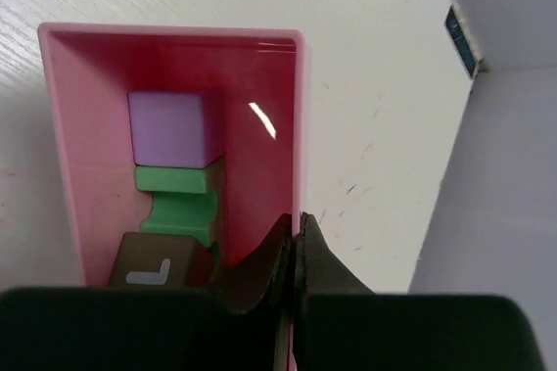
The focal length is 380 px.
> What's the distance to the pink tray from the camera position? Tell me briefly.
The distance from the camera to the pink tray is 12.3 centimeters.
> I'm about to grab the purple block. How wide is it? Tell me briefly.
The purple block measures 3.6 centimeters across.
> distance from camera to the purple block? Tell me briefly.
From where the picture was taken, the purple block is about 14.6 centimeters away.
